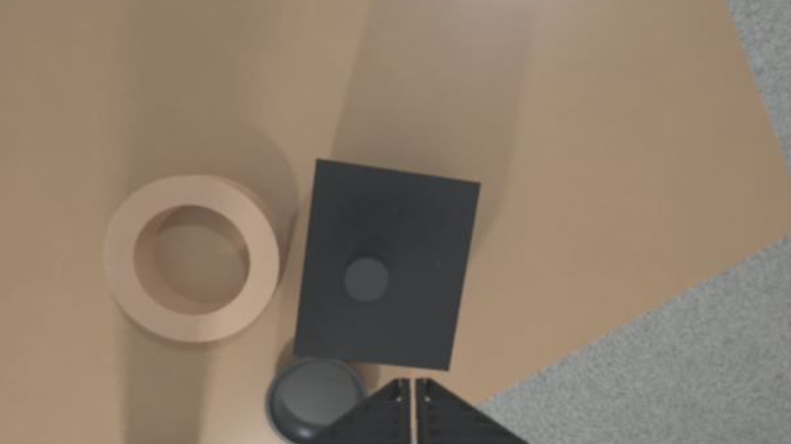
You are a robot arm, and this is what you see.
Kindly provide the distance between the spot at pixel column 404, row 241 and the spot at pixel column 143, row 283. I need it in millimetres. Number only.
182

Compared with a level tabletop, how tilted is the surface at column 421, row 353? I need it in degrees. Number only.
0

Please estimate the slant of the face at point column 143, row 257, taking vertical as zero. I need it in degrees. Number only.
0

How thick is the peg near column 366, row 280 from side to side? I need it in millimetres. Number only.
25

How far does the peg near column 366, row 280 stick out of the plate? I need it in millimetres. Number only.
7

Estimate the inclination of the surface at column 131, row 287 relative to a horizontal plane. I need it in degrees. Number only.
0

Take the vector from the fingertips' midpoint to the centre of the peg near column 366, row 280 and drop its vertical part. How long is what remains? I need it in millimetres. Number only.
15

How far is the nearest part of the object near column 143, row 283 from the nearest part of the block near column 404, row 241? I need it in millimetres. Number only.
21

